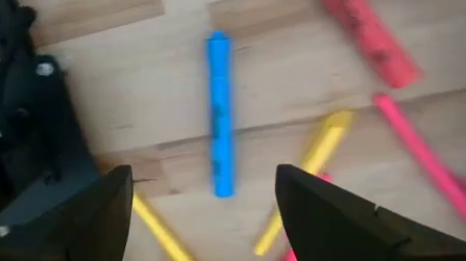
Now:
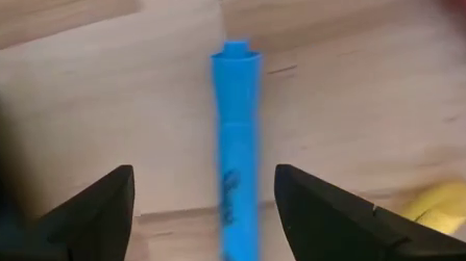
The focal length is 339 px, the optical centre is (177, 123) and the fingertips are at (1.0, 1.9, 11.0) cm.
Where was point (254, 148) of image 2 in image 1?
[230, 93]
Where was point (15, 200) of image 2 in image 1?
[82, 137]
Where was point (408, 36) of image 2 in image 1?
[308, 29]
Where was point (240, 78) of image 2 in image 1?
[221, 52]
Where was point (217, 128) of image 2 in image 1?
[209, 82]
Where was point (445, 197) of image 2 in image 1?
[335, 118]
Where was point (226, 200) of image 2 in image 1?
[214, 126]
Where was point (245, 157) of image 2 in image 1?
[225, 98]
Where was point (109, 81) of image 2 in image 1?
[144, 56]
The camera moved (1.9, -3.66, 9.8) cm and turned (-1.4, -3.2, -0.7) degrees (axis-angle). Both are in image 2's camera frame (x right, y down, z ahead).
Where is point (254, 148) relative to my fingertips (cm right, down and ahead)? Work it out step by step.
In image 1: (230, 93)
Lens distortion: small
Corrected for the turn = (230, 93) rotated by (1.4, 3.2, 0.7) degrees = (250, 85)
Shift in y = 85 - 148 = -63 px
Pixels from centre = 85 - 123 = -38 px
Depth = (focal length × move down - pixels from centre × move ahead) / shift = (339 × (-3.66) - (-38) × 9.8) / (-63) = (-1240.74 - (-372.4)) / (-63) = -868.34 / (-63) = 13.8 cm
Right of the camera = (x - centre x) × depth / focal length = (254 - 177) × 13.8 / 339 = 3.1 cm
Down from the camera = (y - centre y) × depth / focal length = (148 - 123) × 13.8 / 339 = 1.0 cm
From the fingertips = (right, down, depth) - fingertips = (3.1, 1.0, 13.8) - (1.0, 1.9, 11.0) = (2.1, -0.9, 2.8) cm
If I closed now, would that point be between the fingertips? no
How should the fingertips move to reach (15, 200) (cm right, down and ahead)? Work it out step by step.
In image 1: (82, 137)
Lens distortion: small
Corrected for the turn = (82, 137) rotated by (1.4, 3.2, 0.7) degrees = (102, 128)
Shift in x = 102 - 15 = 87 px
Pixels from centre = 102 - 177 = -75 px
Depth = (focal length × move right - pixels from centre × move ahead) / shift = (339 × 1.9 - (-75) × 9.8) / 87 = (644.1 - (-735)) / 87 = 1379.1 / 87 = 15.9 cm
Right of the camera = (x - centre x) × depth / focal length = (15 - 177) × 15.9 / 339 = -7.6 cm
Down from the camera = (y - centre y) × depth / focal length = (200 - 123) × 15.9 / 339 = 3.6 cm
From the fingertips = (right, down, depth) - fingertips = (-7.6, 3.6, 15.9) - (1.0, 1.9, 11.0) = (-8.6, 1.7, 4.9) cm
If I closed now, would that point be between the fingertips? no
